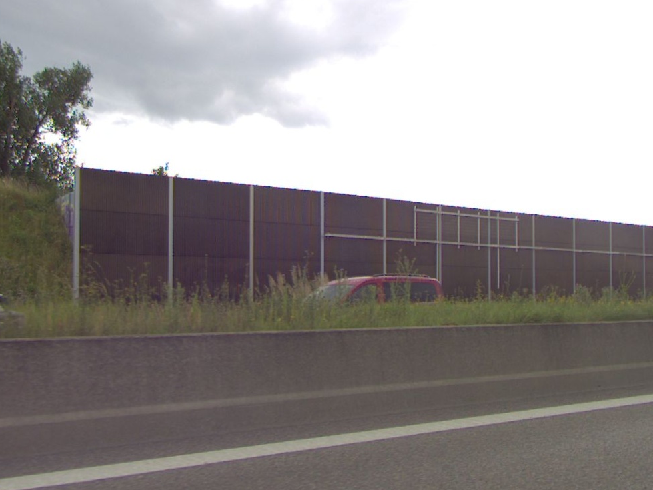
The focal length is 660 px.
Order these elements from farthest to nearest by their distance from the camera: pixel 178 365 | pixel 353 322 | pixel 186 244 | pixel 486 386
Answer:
pixel 186 244
pixel 486 386
pixel 353 322
pixel 178 365

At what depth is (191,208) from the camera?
34.5 metres

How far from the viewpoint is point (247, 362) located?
6416 mm

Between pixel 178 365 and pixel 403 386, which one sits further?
pixel 403 386

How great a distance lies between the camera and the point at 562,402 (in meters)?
8.17

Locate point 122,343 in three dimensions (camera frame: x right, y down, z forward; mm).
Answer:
(-1818, 838, 5631)

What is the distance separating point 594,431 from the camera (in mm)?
6743

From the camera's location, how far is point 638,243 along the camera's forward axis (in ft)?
203

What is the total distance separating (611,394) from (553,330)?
3.62 ft

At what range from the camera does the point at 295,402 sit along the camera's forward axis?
262 inches

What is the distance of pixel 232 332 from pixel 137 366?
1.05 meters

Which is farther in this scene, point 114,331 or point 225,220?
point 225,220

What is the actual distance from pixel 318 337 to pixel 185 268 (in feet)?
92.1

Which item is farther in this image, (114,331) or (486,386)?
(486,386)

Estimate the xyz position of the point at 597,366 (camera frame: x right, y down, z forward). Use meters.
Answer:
(3.78, 1.66, 9.93)

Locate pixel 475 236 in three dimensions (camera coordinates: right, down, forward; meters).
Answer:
(10.28, -0.54, 48.29)

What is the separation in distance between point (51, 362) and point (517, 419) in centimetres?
476

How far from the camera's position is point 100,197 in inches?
1235

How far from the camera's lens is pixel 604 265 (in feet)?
191

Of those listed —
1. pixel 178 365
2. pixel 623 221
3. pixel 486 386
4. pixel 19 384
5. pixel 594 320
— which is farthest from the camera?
pixel 623 221

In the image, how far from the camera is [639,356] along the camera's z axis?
10695mm

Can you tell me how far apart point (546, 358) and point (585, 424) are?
2279 mm

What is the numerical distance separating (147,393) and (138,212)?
28.3 metres
